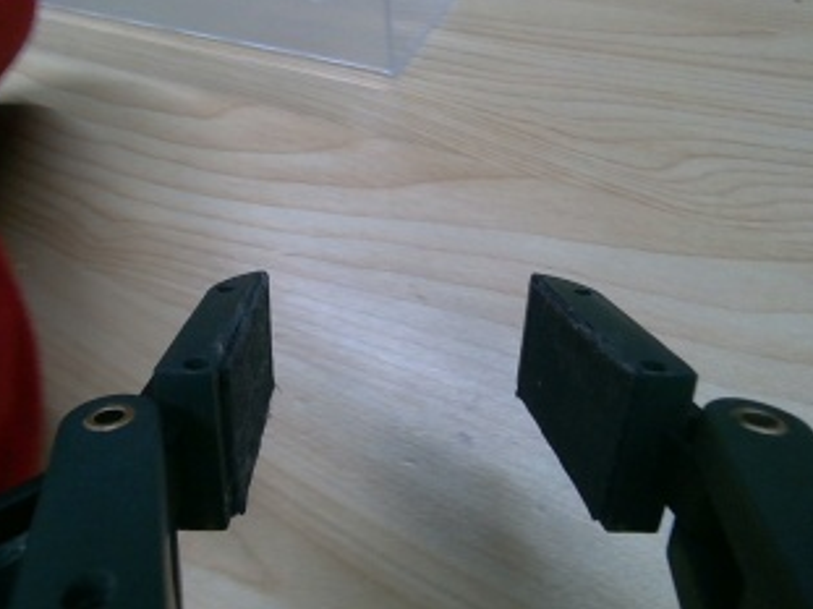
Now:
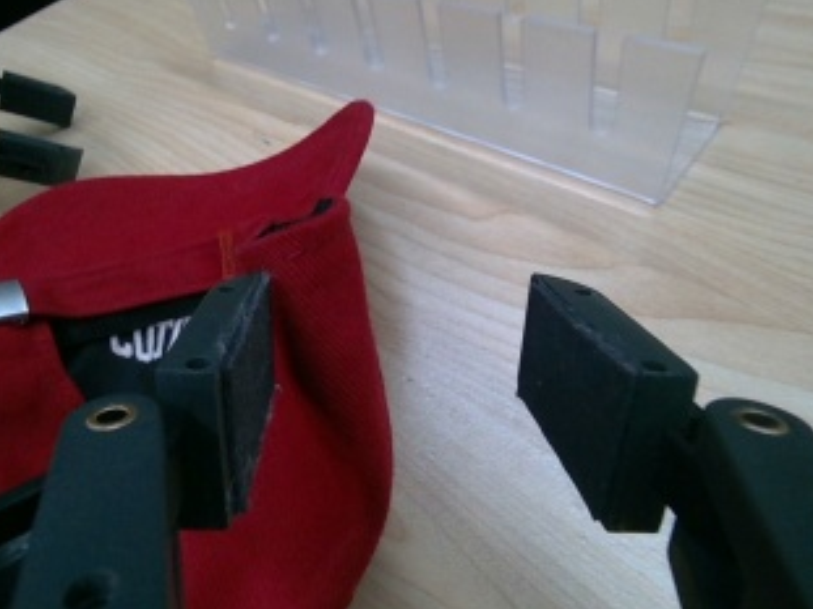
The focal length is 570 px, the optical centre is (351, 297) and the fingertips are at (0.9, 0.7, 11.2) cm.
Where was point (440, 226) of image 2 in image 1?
[167, 130]
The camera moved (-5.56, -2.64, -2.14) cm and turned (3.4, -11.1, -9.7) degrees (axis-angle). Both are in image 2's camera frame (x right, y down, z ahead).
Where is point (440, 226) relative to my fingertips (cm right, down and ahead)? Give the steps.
In image 1: (167, 130)
Lens distortion: small
Corrected for the turn = (167, 130) rotated by (-3.4, 11.1, 9.7) degrees = (311, 154)
Disparity in x = 311 - 440 = -129 px
Pixels from centre = 311 - 351 = -40 px
Depth = (focal length * move right - pixels from centre * move ahead) / disparity = (570 * (-5.56) - (-40) * (-2.14)) / (-129) = (-3169.2 - 85.6) / (-129) = -3254.8 / (-129) = 25.2 cm
Right of the camera = (x - centre x) * depth / focal length = (440 - 351) * 25.2 / 570 = 3.9 cm
Down from the camera = (y - centre y) * depth / focal length = (226 - 297) * 25.2 / 570 = -3.1 cm
Offset = (right, down, depth) - fingertips = (3.9, -3.1, 25.2) - (0.9, 0.7, 11.2) = (3.0, -3.8, 14.0) cm
If I closed now, would that point be between the fingertips? no
